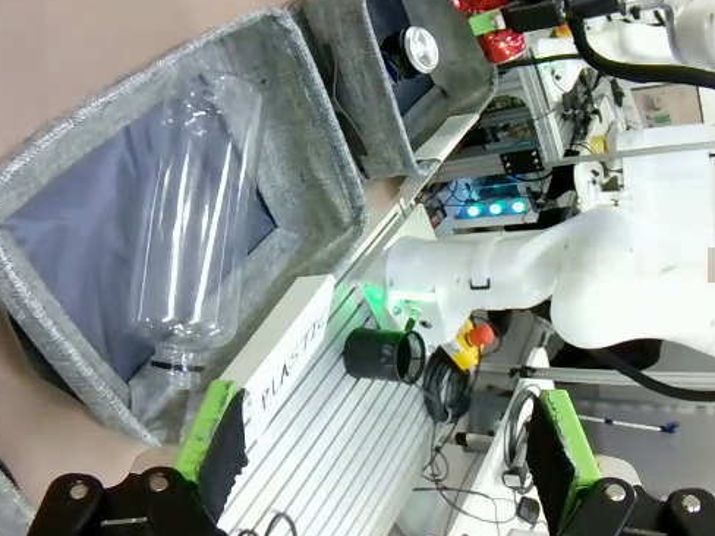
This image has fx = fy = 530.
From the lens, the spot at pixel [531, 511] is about 105.1 centimeters away.
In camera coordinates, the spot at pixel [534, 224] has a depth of 235.4 centimeters.
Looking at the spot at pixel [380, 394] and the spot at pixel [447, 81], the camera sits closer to the spot at pixel [447, 81].
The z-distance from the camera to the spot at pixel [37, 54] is 32.3 centimeters.
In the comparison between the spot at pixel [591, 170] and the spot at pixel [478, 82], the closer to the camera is the spot at pixel [478, 82].
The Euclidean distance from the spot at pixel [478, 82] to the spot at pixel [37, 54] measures 59.0 centimeters.
